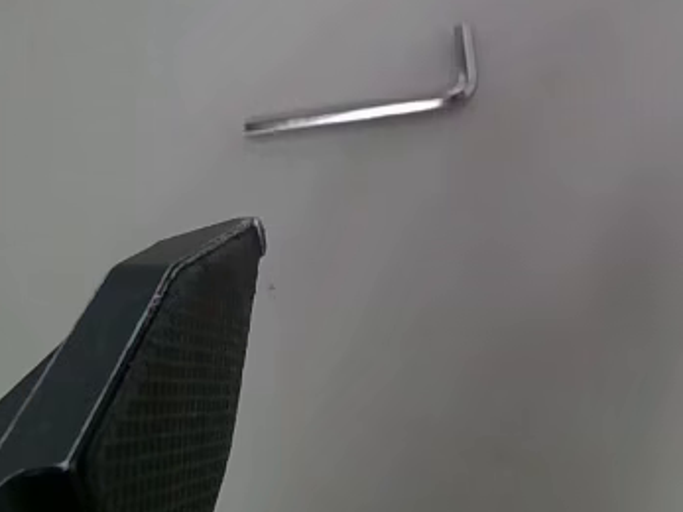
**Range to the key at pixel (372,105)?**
About 216 mm from the camera.

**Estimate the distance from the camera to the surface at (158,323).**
Its depth is about 72 mm.

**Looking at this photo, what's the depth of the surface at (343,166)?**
The surface at (343,166) sits about 211 mm away.

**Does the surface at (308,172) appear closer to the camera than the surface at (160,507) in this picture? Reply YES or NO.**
NO

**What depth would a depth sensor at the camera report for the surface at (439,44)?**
The camera is 219 mm from the surface at (439,44).

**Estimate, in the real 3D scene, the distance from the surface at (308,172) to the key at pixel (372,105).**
Roughly 26 mm in a straight line.

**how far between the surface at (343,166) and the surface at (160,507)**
Looks like 147 mm.

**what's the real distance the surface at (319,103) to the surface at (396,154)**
Looks like 29 mm.

